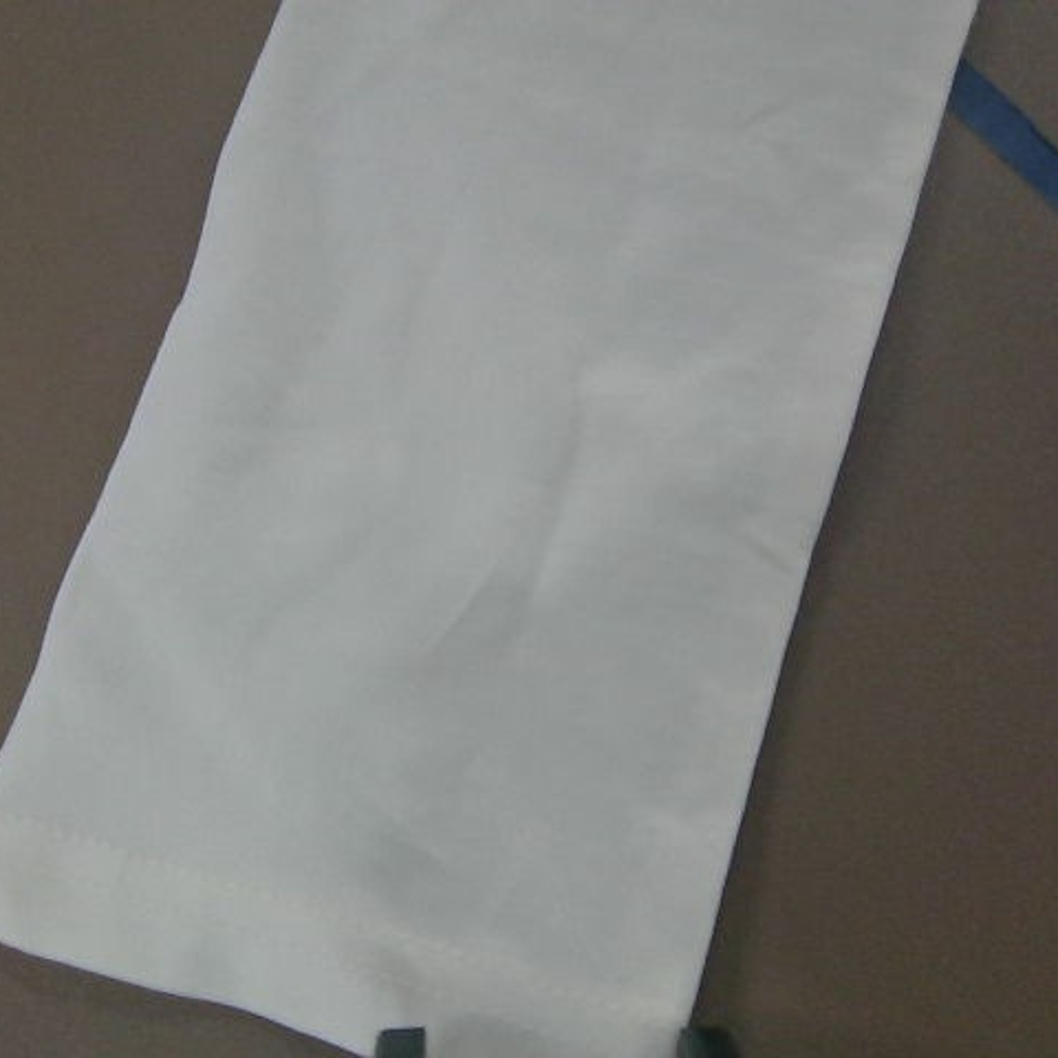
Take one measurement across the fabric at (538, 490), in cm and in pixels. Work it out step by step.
Actual span ≈ 12.2 cm
Edge pixels: (151, 381), (804, 566)
Apparent span = √((804 − 151)² + (566 − 381)²) = 679 px
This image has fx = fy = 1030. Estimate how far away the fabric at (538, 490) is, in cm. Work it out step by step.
Distance = focal length × actual span ÷ apparent span = 1030 × 12.2 ÷ 679 = 18.5 cm
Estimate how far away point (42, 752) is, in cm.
17.5
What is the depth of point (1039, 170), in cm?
19.0
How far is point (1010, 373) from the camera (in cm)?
18.0
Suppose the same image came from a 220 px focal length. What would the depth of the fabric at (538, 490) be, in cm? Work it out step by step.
Distance = focal length × actual span ÷ apparent span = 220 × 12.2 ÷ 679 = 4.0 cm
